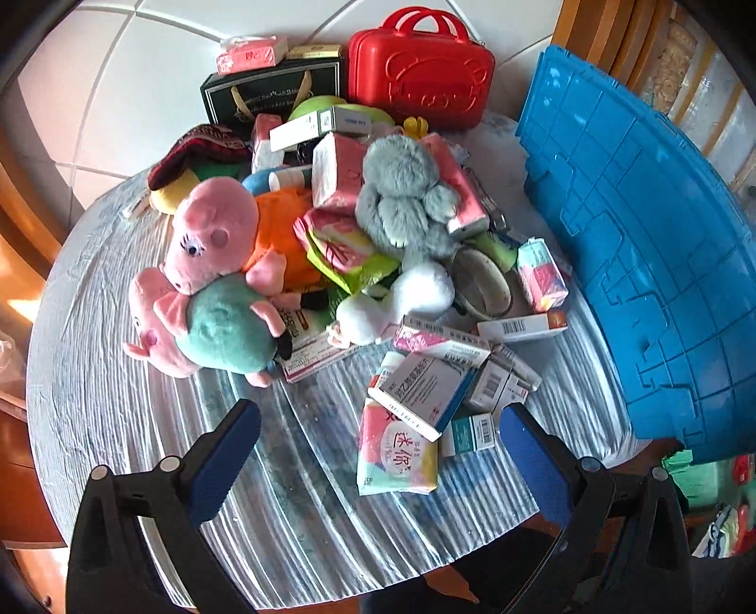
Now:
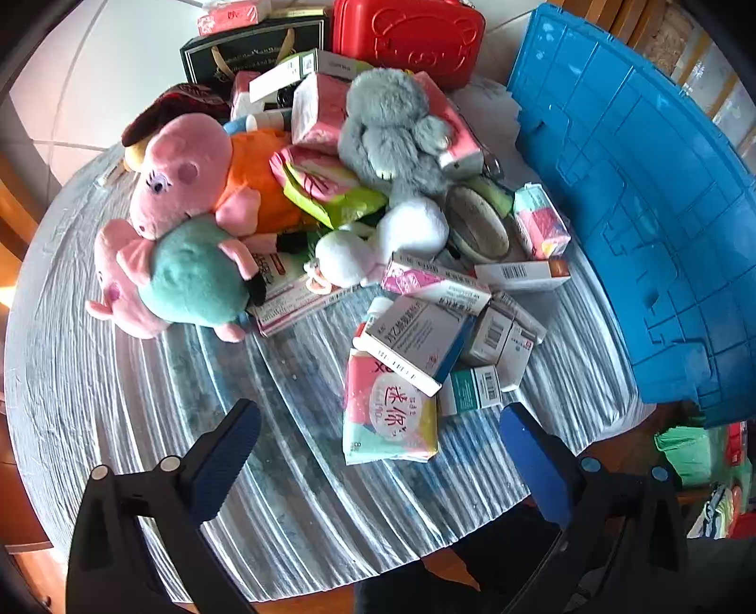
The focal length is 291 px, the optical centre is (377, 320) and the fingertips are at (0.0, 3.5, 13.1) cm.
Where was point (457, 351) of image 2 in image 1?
[457, 401]
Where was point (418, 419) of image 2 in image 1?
[421, 459]
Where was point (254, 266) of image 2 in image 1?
[282, 324]
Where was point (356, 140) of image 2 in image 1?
[372, 209]
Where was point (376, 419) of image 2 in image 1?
[386, 459]
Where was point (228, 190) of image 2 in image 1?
[256, 253]
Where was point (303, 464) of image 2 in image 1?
[322, 494]
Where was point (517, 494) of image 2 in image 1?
[508, 522]
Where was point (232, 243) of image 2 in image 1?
[262, 304]
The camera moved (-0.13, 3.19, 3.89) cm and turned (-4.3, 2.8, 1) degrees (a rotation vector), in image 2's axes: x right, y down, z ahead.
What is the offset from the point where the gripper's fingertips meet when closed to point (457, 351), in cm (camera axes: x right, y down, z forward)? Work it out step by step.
In image 1: (457, 401)
Lens distortion: too large to triangulate
Depth: about 23.4 cm
Right of the camera: about 6.6 cm
Down from the camera: about 2.6 cm
Offset = (right, down, depth) - fingertips = (6.6, 2.6, 23.4) - (0.0, 3.5, 13.1) = (6.6, -0.9, 10.3) cm
Would closing now pinch that exact spot? no
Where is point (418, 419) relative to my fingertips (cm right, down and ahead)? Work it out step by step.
In image 1: (421, 459)
Lens distortion: too large to triangulate
Depth: about 21.4 cm
Right of the camera: about 3.1 cm
Down from the camera: about 7.6 cm
Offset = (right, down, depth) - fingertips = (3.1, 7.6, 21.4) - (0.0, 3.5, 13.1) = (3.1, 4.1, 8.3) cm
Would closing now pinch that exact spot? no
